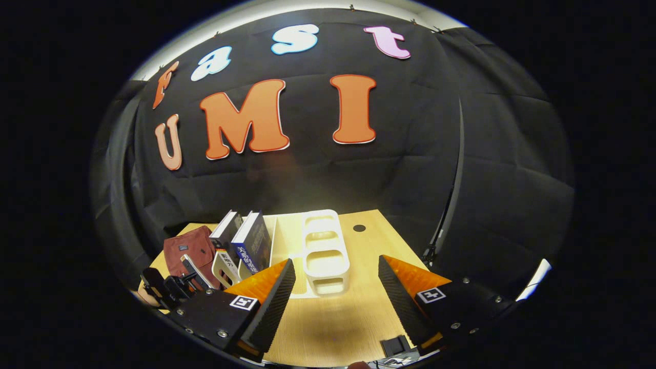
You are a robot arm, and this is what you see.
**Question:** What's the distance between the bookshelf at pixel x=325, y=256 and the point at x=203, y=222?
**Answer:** ~725 mm.

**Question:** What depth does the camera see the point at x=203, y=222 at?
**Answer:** ~669 mm.

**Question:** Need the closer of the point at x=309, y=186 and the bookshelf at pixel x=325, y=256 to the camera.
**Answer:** The bookshelf at pixel x=325, y=256.

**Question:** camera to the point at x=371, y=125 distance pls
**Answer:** ~535 mm.

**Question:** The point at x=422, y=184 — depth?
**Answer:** ~693 mm.

